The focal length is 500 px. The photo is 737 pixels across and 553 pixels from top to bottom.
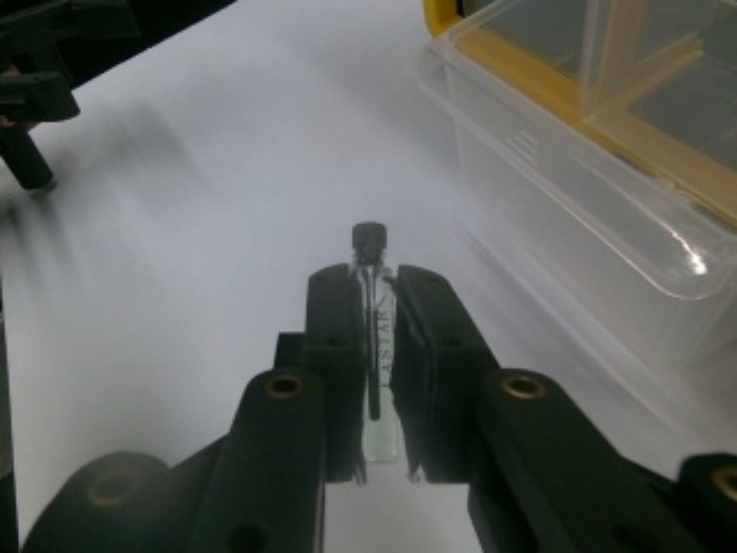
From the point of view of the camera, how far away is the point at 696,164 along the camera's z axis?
0.663 ft

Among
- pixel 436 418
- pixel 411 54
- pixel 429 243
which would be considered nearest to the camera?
pixel 436 418

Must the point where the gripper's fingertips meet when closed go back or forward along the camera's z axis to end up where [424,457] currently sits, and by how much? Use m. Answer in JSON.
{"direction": "back", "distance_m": 0.035}

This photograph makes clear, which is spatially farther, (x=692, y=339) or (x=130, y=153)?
(x=130, y=153)

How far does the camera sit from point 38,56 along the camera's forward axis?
0.306 meters

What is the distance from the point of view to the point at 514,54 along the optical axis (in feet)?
0.655

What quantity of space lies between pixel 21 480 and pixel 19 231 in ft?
0.612

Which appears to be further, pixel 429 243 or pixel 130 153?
pixel 130 153

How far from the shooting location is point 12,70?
0.301 meters

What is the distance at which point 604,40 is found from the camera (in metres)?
0.201

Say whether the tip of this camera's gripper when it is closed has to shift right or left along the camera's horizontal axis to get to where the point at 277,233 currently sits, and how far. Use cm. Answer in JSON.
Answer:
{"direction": "left", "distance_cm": 5.2}

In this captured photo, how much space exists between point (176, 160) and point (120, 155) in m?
0.053

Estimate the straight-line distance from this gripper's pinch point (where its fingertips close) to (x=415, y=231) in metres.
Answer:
0.154

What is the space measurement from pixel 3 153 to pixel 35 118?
108 mm

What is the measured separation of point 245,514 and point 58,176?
40.1cm

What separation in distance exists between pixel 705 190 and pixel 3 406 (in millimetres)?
1341

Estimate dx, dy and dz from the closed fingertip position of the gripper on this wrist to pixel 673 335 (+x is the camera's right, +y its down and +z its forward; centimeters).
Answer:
(9.5, 1.2, 5.0)

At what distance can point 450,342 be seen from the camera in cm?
6.9

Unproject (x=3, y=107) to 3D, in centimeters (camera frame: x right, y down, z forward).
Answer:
(-18.5, -8.6, 23.8)

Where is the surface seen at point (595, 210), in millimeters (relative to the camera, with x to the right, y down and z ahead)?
(57, -17, 131)

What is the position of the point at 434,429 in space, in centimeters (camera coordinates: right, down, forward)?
(0.9, 2.2, 7.4)

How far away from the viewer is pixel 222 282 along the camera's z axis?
0.271 m

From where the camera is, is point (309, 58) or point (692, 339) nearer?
point (692, 339)

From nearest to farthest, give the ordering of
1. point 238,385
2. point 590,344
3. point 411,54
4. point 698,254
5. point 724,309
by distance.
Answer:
point 698,254 → point 724,309 → point 590,344 → point 238,385 → point 411,54

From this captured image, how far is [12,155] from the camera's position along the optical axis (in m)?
0.323

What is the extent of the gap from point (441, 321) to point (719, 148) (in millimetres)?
170

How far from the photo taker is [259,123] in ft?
1.128
